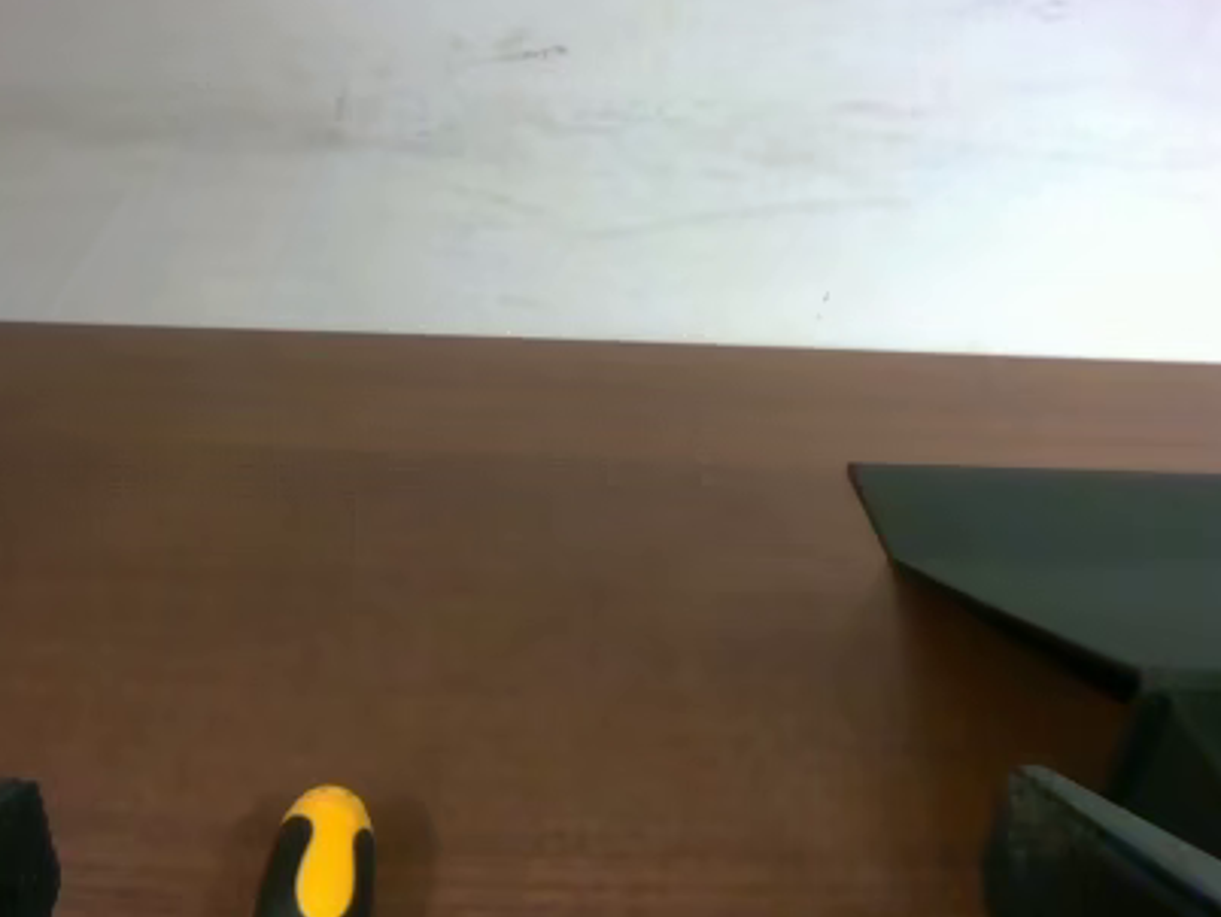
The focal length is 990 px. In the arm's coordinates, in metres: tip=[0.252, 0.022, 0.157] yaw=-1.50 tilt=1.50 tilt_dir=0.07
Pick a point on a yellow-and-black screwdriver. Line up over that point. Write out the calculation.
Yellow-and-black screwdriver: pixel (311, 897)
Going straight down, the gripper lands: below the image
Offset right in the image ≈ -0.051 m
Offset up in the image ≈ 0.092 m
Image right, in the arm's axes = (cos(yaw), sin(yaw)) = (cos(-1.50), sin(-1.50)) = (0.071, -0.997)
Image up, in the arm's axes = (-sin(yaw), cos(yaw)) = (0.997, 0.071)
Move = offset right × image right + offset up × image up = -0.051 × (0.071, -0.997) + 0.092 × (0.997, 0.071) = (0.088, 0.057) m
New position = tip + move = (0.252, 0.022) + (0.088, 0.057) = (0.340, 0.079) m
Length of the move = √(0.088² + 0.057²) = 0.105 m
Already lined up (within 0.02 m)? 0.105 ≥ 0.02, so no
